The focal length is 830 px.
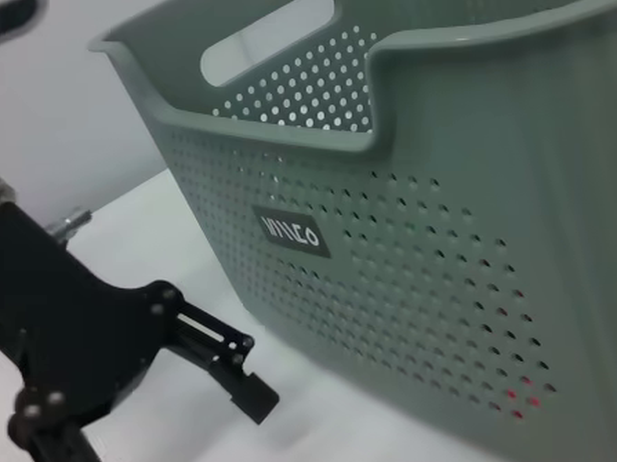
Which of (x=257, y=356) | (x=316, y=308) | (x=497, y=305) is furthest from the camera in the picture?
(x=257, y=356)

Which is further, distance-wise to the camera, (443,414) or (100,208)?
(100,208)

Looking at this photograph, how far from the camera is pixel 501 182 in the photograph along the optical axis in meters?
0.248

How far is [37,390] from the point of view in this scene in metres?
0.329

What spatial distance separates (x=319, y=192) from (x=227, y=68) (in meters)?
0.585

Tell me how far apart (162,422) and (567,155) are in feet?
1.038

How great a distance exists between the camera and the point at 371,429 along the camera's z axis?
1.324ft

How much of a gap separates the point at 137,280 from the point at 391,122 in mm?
415

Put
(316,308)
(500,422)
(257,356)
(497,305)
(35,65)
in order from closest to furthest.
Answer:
(497,305)
(500,422)
(316,308)
(257,356)
(35,65)

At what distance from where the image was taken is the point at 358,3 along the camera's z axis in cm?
55.8

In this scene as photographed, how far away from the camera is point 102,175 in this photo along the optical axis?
0.871 meters

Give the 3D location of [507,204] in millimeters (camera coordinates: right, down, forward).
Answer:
(60, -8, 253)

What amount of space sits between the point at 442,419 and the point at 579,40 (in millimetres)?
211

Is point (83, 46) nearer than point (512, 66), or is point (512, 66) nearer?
point (512, 66)

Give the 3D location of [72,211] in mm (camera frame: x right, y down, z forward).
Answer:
(-243, -20, 866)

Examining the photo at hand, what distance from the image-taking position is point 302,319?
430 millimetres

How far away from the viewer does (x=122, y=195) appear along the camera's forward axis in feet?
2.902

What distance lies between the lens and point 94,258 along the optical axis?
2.340 feet

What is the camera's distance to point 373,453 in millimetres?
391

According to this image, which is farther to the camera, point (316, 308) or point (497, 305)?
point (316, 308)

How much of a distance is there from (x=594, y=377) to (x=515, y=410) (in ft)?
0.165

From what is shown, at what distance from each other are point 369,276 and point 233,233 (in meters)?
0.117

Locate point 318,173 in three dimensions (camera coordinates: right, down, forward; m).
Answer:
(0.004, -0.022, 0.319)
